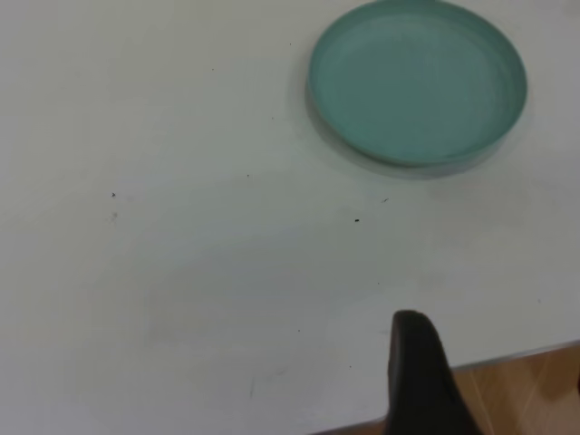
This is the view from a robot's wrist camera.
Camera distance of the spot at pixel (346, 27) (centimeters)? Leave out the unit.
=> 54.9
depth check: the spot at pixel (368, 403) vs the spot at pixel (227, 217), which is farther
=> spot at pixel (227, 217)
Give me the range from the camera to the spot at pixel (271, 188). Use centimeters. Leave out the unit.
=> 48.7
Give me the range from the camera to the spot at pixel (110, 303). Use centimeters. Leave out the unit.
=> 44.3
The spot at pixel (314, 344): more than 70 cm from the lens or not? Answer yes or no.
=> no
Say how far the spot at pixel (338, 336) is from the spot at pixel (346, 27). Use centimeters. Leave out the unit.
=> 30.6
